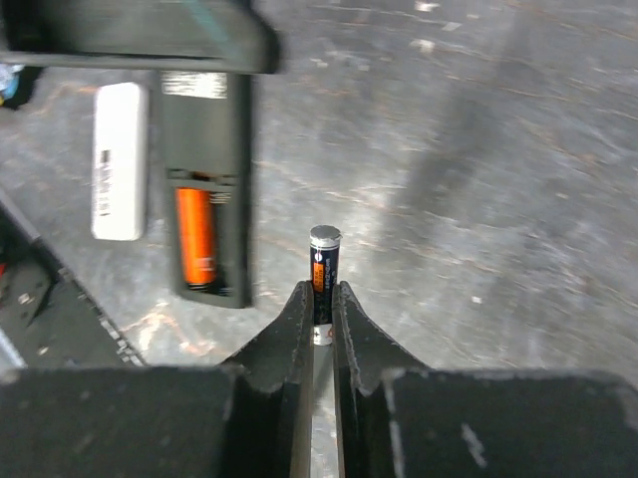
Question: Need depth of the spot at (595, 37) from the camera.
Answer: 22.7 centimeters

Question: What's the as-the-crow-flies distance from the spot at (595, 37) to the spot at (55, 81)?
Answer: 45.5 centimeters

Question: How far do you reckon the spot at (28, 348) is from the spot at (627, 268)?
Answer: 51.3 centimeters

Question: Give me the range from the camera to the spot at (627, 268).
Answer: 22.2 centimeters

